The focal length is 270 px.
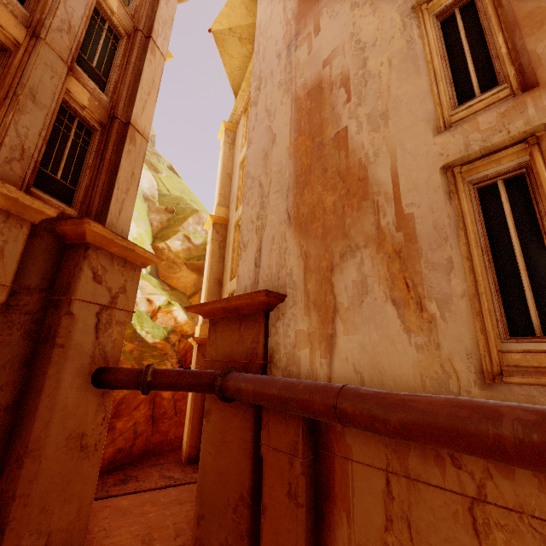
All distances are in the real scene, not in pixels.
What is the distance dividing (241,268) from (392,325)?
445cm

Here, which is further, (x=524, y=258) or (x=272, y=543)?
(x=272, y=543)

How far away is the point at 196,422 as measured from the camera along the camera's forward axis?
12.7m

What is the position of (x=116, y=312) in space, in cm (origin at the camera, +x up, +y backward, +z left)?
(-107, -735, 422)

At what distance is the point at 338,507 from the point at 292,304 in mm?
3459

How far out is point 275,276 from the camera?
658cm

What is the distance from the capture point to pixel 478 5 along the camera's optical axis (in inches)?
193

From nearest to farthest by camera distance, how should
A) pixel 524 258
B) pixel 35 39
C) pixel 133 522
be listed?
1. pixel 524 258
2. pixel 35 39
3. pixel 133 522

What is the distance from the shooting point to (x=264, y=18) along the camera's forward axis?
10484mm

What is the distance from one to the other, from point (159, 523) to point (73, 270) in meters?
7.53

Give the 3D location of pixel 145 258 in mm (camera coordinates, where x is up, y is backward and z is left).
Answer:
(421, -8172, 3818)

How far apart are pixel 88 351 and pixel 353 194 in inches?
276

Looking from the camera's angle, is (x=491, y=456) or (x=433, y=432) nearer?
(x=491, y=456)

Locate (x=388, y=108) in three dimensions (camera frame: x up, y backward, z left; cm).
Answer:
(323, -536, -227)

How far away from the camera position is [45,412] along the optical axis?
18.3ft

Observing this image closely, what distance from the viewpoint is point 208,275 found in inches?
583

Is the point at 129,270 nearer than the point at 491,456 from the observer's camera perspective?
No

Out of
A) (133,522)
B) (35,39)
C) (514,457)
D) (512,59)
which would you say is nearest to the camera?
(514,457)

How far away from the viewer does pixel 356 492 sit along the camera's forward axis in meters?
4.07

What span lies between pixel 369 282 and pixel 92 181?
25.1 feet

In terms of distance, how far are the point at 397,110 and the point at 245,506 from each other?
27.2ft

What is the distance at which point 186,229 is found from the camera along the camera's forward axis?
24438 mm

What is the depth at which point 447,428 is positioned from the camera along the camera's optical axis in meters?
2.62
